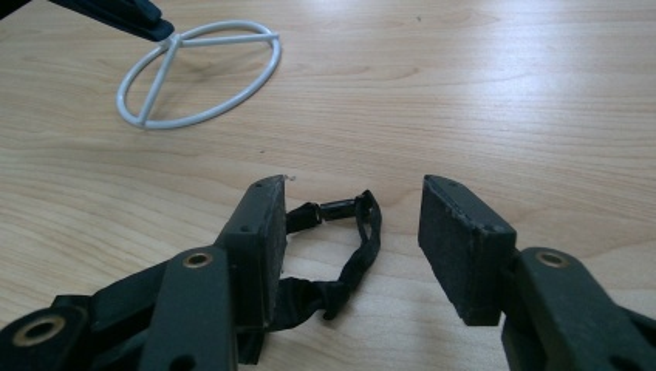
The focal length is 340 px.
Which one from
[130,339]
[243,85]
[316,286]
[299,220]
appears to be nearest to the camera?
[130,339]

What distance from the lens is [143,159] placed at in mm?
219

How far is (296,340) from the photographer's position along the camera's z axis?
13.4 cm

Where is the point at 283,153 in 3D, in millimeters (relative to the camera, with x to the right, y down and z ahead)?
(-25, -19, 197)

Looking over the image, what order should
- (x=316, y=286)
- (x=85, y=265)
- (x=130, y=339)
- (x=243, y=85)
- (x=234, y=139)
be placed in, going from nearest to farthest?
(x=130, y=339) → (x=316, y=286) → (x=85, y=265) → (x=234, y=139) → (x=243, y=85)

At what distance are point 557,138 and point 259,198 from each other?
6.13 inches

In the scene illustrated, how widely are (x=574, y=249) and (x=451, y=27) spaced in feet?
0.583

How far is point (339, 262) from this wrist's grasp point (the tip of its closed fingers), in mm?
45

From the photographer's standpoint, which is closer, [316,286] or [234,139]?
[316,286]

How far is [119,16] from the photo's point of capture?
0.616ft

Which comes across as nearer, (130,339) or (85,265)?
(130,339)

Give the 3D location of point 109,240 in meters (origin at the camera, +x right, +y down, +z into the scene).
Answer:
(-0.120, 0.030, 0.184)

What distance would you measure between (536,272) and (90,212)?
226mm

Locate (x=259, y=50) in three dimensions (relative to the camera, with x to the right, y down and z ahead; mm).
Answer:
(-55, -111, 273)

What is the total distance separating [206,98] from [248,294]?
0.207 m

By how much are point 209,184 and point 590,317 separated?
0.179 m

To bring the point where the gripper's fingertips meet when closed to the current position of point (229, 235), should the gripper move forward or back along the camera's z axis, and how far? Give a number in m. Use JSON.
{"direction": "back", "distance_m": 0.040}

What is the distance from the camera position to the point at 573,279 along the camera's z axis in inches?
2.52

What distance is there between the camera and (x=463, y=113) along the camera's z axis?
0.618 feet

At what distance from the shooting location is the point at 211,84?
0.844ft

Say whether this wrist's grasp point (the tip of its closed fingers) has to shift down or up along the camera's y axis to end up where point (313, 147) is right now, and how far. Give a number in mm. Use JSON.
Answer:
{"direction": "up", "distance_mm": 31}

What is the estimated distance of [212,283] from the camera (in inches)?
2.44

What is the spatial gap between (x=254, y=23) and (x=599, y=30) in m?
0.252

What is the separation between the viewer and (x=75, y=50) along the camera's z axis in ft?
1.149

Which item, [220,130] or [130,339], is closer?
[130,339]

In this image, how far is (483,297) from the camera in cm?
7.7

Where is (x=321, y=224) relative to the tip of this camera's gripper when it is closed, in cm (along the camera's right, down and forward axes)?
(-1.2, 1.1, 5.1)
